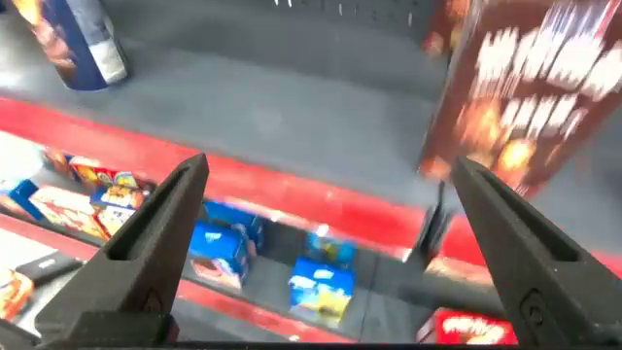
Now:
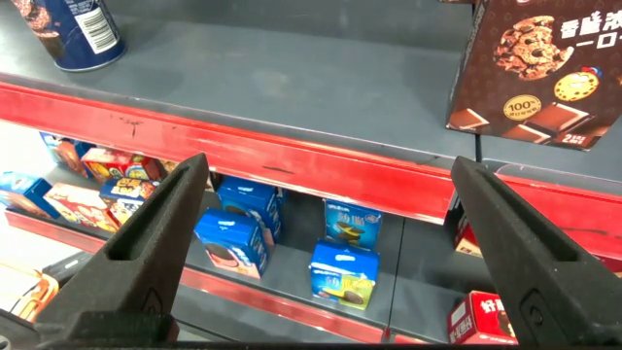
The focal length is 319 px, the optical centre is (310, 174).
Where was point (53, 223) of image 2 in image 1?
[36, 224]
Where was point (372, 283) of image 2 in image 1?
[348, 297]
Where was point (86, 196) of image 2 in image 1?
[73, 201]
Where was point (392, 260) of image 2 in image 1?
[367, 277]
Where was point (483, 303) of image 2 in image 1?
[448, 320]
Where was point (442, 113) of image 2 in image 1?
[415, 156]
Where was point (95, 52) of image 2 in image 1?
[103, 77]
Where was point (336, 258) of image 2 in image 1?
[316, 272]
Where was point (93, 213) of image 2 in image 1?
[80, 217]
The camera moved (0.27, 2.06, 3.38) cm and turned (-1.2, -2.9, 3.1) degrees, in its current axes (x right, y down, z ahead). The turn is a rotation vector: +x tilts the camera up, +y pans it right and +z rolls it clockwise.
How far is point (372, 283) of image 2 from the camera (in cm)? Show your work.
Same point in image 1: (348, 297)
Lens distortion: small
Corrected for the turn = (348, 297) rotated by (1.2, 2.9, -3.1) degrees = (371, 288)
Disparity in y = 288 − 283 = 5 px, too small to triangulate
Estimated depth ≈ 45.2 cm
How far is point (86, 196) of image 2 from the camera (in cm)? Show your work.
Same point in image 1: (73, 201)
Lens distortion: small
Corrected for the turn = (73, 201) rotated by (1.2, 2.9, -3.1) degrees = (99, 205)
Disparity in x = 99 − 86 = 13 px
Pixels from centre = 99 − 310 = -211 px
Depth = (focal length × move right − pixels from centre × move ahead) ÷ disparity = (319 × 0.27 − (-211) × 3.38) ÷ 13 = (86.13 − (-713.18)) ÷ 13 = 799.31 ÷ 13 = 61.5 cm
